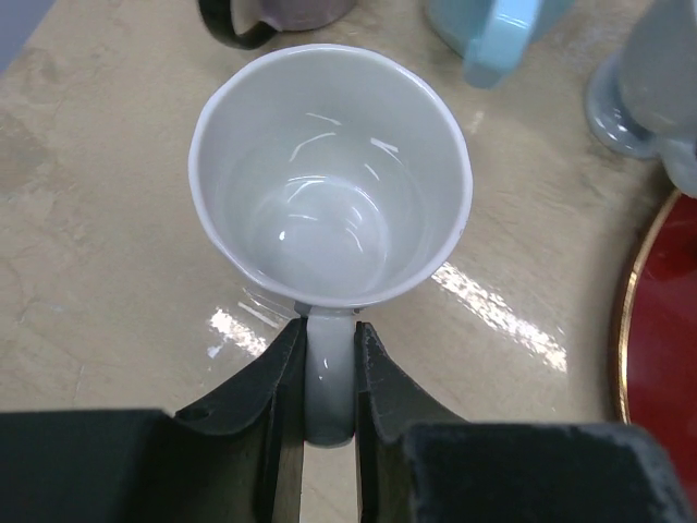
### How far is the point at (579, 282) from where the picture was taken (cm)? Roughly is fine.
around 23 centimetres

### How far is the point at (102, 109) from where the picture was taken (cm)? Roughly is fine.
around 25 centimetres

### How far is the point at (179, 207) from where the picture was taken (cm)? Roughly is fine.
around 24 centimetres

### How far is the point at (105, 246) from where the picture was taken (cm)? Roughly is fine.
around 24 centimetres

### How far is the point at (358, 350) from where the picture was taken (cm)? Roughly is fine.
around 12 centimetres

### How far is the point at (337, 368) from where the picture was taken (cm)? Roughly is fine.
around 12 centimetres

